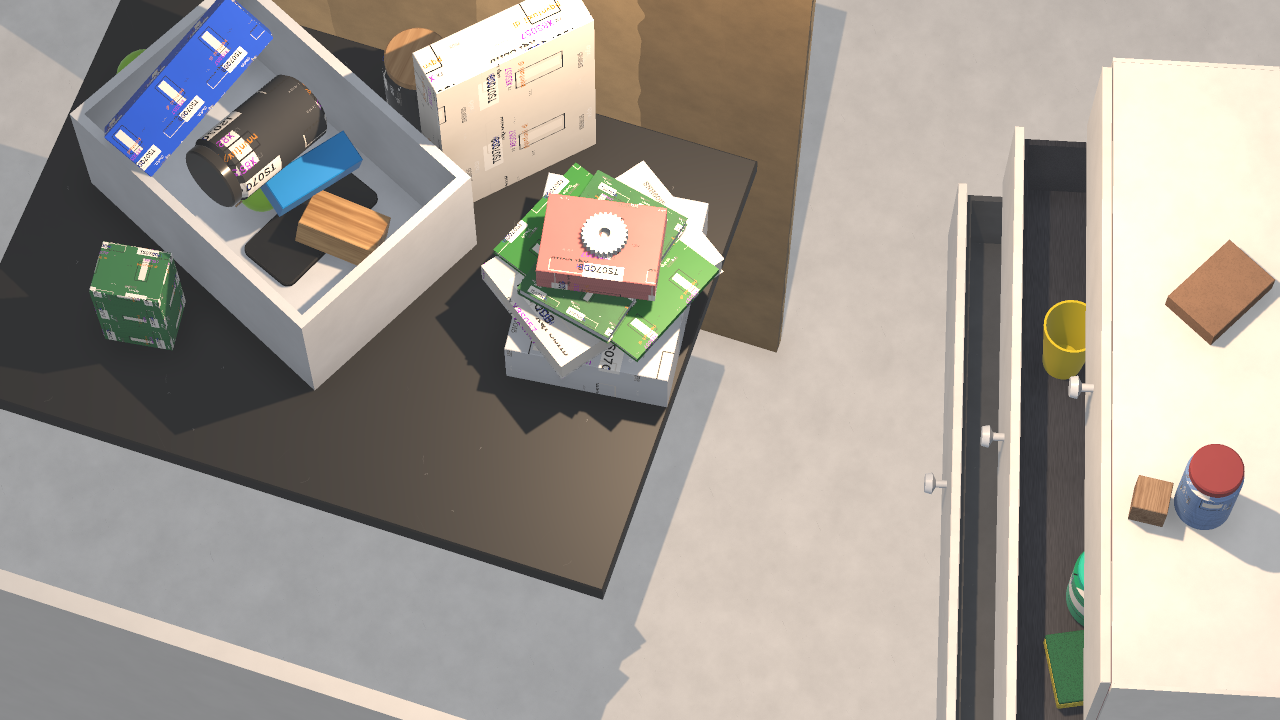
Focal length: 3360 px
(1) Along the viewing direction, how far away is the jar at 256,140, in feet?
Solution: approximately 12.3 ft
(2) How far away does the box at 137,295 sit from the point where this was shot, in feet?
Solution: approximately 12.2 ft
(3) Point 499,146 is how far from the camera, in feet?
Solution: approximately 12.6 ft
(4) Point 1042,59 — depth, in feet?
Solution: approximately 16.5 ft
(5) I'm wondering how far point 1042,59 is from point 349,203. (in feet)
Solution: approximately 5.0 ft
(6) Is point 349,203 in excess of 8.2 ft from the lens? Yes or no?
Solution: yes
